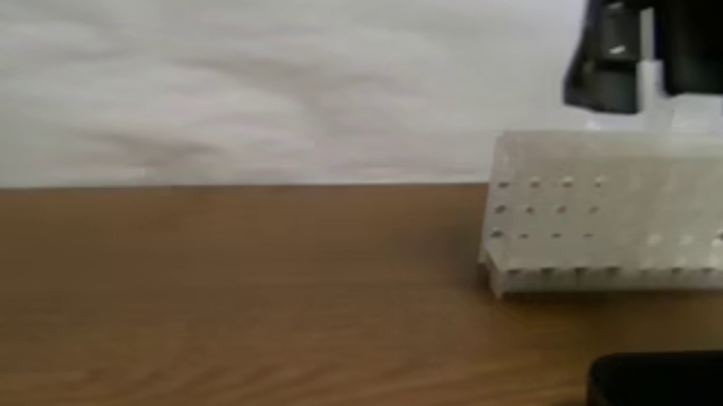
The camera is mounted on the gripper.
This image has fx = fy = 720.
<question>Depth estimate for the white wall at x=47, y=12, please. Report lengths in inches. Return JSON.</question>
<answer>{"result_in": 22.1}</answer>
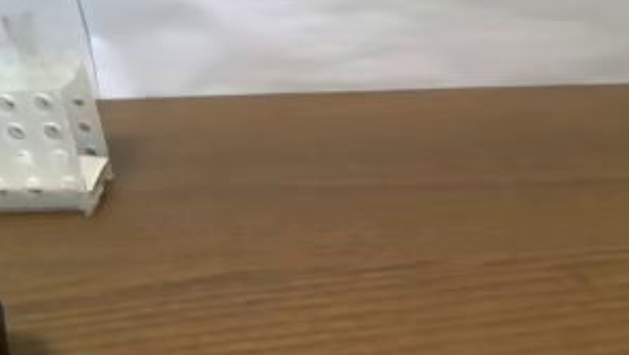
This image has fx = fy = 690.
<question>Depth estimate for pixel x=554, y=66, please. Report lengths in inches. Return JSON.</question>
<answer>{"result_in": 24.4}</answer>
